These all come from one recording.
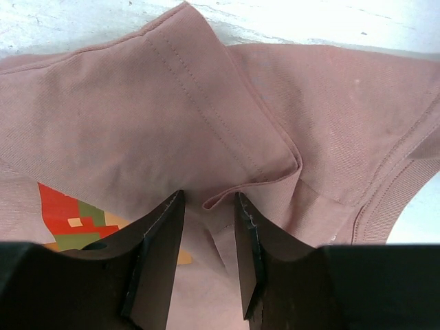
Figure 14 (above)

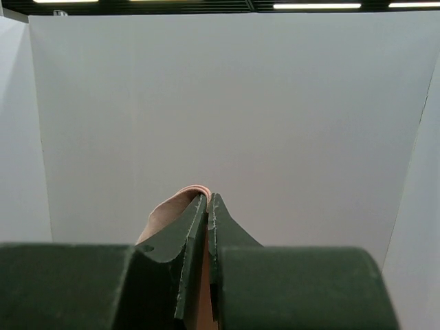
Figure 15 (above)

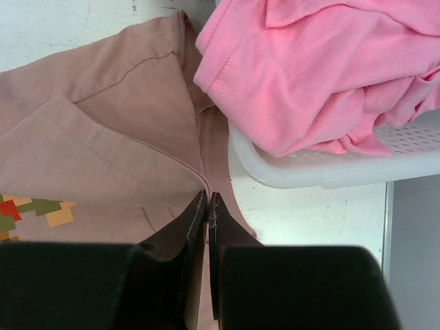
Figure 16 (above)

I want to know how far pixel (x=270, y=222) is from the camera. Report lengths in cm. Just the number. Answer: 29.5
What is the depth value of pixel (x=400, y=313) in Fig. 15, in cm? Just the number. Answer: 64.8
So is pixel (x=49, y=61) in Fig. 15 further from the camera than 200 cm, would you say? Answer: No.
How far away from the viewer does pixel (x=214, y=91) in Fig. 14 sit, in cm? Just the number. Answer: 12.5
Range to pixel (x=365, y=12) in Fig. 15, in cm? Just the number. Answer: 63.9
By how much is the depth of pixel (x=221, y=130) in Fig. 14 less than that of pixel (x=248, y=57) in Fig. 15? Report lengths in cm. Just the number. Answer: 60.2
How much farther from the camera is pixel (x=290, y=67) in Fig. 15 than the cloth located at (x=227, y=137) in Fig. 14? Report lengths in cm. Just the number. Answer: 58.1
